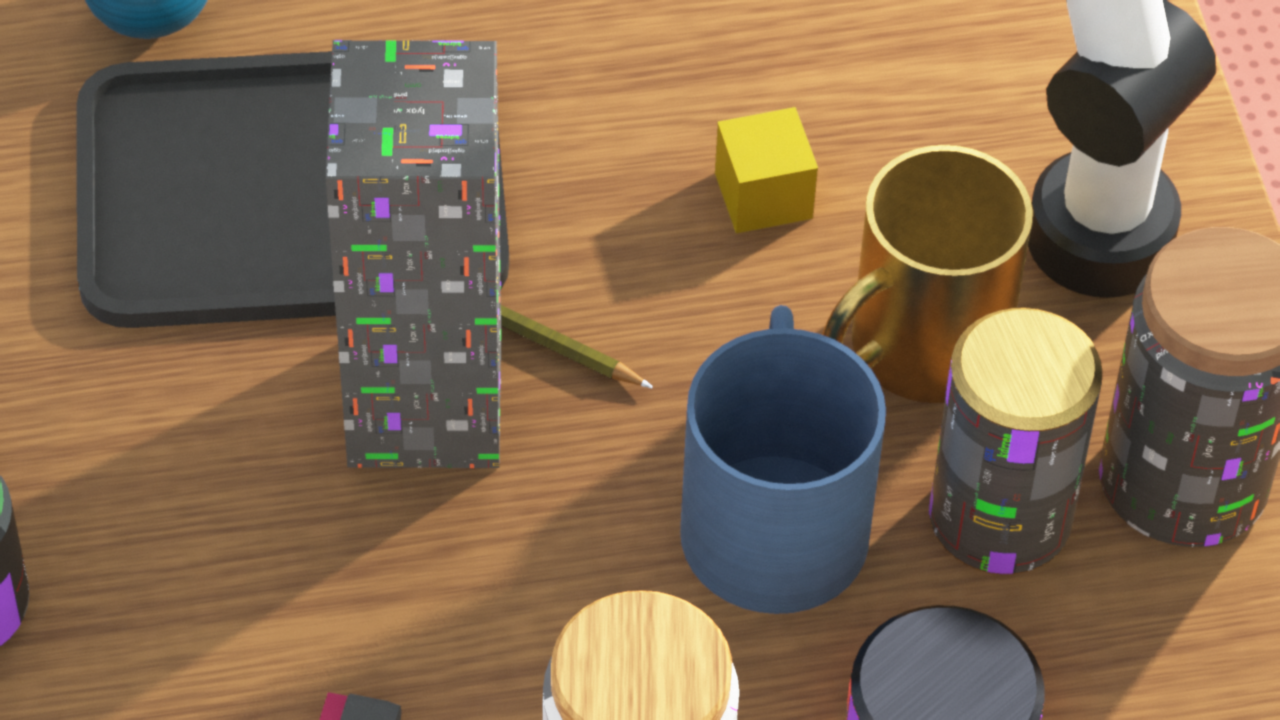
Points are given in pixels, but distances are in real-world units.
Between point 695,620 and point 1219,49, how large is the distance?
1.649 m

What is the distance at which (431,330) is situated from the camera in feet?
5.334

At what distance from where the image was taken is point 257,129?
1827 millimetres

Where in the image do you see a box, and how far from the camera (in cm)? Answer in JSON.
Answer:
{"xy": [416, 251], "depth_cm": 158.0}

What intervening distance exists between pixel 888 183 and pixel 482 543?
250 mm

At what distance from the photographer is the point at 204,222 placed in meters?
1.792

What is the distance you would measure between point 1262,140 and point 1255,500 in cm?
135.3

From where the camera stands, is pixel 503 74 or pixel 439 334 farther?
pixel 503 74

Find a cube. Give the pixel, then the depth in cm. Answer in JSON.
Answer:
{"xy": [765, 170], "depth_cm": 177.2}

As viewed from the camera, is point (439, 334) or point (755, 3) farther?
point (755, 3)

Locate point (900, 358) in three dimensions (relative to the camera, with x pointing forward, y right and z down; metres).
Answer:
(1.720, 0.121, -0.001)

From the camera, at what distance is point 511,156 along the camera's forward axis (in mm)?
1824

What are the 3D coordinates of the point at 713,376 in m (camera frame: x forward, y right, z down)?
(1.640, 0.033, 0.007)

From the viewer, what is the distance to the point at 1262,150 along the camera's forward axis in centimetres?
298.2

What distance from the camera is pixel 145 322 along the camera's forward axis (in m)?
1.754

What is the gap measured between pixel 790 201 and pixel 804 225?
19mm

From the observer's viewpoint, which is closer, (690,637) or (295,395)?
(690,637)

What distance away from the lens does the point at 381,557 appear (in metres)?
1.683

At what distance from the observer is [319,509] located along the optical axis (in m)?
1.697
